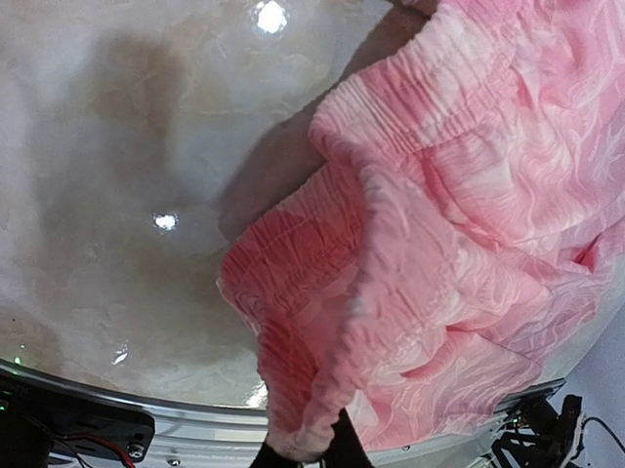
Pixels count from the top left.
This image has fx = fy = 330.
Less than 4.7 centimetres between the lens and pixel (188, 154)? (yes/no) no
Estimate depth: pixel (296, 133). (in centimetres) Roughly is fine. 12 centimetres
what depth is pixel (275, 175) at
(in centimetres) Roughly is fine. 13 centimetres
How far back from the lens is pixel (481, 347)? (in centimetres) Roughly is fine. 24 centimetres
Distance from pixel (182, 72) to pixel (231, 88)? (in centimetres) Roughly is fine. 2 centimetres
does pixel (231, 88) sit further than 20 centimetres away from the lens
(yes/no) no
